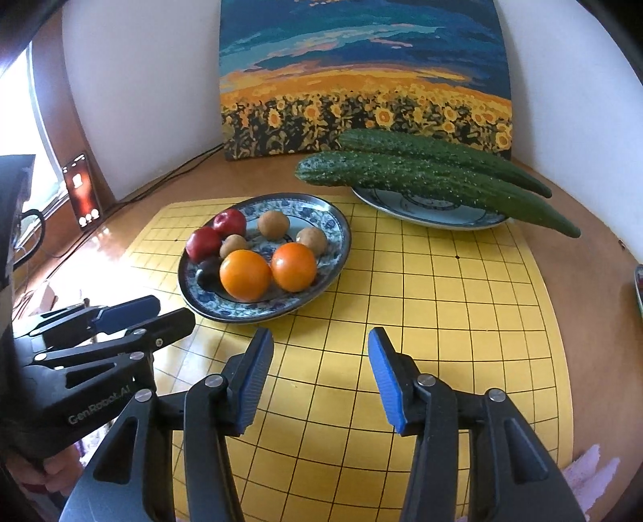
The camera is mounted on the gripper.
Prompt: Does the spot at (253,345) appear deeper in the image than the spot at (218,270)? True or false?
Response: False.

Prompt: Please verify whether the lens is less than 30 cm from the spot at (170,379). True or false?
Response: True.

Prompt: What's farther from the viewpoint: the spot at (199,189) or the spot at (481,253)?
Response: The spot at (199,189) is the farther one.

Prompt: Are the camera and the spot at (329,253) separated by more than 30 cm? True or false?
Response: False.

